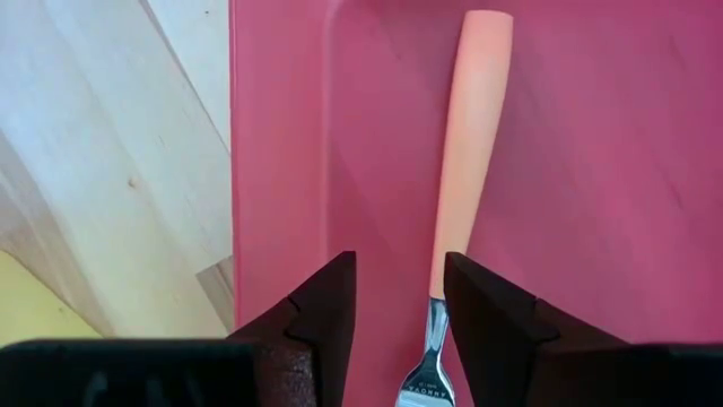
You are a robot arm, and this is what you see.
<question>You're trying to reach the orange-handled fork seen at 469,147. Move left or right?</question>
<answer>Right.</answer>
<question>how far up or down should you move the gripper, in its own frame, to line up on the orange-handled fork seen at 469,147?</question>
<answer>1.1 inches up.</answer>
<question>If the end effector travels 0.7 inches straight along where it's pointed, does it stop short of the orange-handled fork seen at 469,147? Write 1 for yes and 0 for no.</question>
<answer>1</answer>
